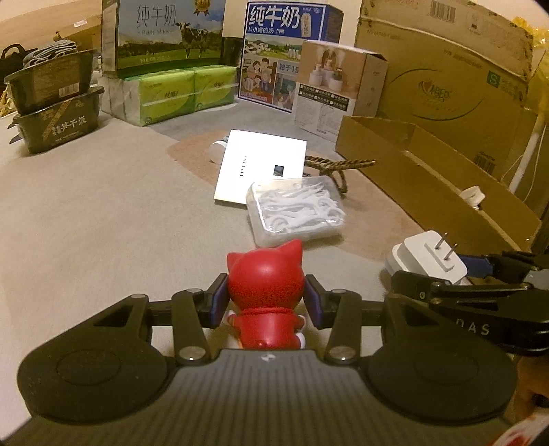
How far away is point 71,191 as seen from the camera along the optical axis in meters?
0.252

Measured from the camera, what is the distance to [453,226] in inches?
9.12

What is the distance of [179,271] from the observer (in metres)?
0.193

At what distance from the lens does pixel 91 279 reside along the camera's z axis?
16.8 centimetres

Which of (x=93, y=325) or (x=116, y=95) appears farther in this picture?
(x=116, y=95)

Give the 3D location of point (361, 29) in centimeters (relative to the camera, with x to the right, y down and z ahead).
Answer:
(20.3, -40.8, 41.6)

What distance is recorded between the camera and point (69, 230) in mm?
204

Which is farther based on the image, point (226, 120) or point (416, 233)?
point (226, 120)

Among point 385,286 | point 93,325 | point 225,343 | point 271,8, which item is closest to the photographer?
point 93,325

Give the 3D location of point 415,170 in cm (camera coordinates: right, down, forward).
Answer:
(17.9, -5.7, 26.9)

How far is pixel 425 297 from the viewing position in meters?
0.136

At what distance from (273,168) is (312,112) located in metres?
0.252

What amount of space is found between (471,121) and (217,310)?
559 mm

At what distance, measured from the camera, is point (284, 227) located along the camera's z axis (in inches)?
8.32

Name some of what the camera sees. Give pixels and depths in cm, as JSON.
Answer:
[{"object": "glossy red cat-eared plastic figurine", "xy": [266, 292], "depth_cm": 12.6}]

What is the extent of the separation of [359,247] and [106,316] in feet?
0.730

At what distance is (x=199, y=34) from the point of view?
0.457 meters

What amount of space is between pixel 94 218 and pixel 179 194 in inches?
3.92
